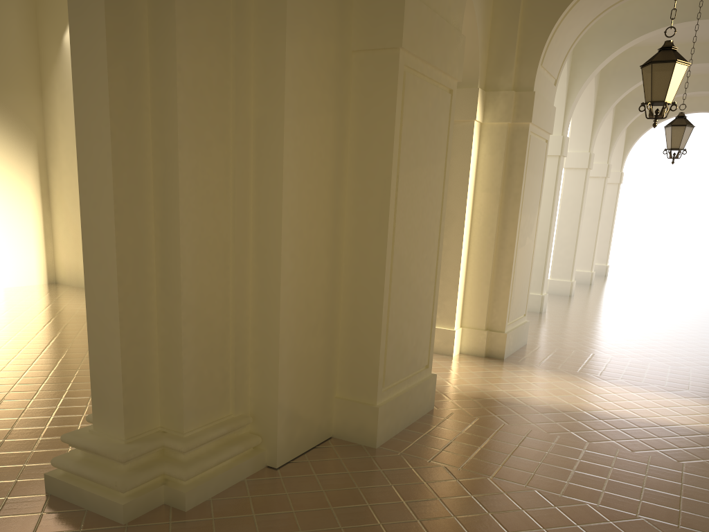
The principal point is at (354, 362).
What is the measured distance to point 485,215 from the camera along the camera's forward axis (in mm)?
9386

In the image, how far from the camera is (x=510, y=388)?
8.18 meters

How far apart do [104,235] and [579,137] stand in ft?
51.8

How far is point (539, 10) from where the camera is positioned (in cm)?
855

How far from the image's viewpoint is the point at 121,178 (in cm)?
412

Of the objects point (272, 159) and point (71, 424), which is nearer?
point (272, 159)

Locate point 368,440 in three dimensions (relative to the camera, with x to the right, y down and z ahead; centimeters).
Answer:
(13, 77, 594)

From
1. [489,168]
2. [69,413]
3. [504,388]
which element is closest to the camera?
[69,413]

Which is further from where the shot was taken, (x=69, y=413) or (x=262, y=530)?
(x=69, y=413)

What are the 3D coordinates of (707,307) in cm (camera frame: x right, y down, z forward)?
(990, -156, 1702)

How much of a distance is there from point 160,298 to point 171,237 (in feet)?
1.56

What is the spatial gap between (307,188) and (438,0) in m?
2.26

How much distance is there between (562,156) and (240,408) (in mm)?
11407

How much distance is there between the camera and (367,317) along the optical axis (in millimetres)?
5729

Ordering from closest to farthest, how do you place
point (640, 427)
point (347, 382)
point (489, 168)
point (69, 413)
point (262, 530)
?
point (262, 530) < point (347, 382) < point (69, 413) < point (640, 427) < point (489, 168)

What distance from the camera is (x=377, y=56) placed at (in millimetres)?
5183

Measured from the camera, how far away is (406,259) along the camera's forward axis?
19.4 feet

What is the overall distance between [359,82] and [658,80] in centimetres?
354

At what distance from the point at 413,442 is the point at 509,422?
140cm

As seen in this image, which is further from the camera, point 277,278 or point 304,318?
point 304,318

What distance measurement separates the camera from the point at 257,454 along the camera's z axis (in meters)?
5.25

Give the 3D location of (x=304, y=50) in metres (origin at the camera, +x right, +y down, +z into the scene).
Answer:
(-0.38, -2.41, 4.68)

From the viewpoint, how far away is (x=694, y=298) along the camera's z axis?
61.9ft
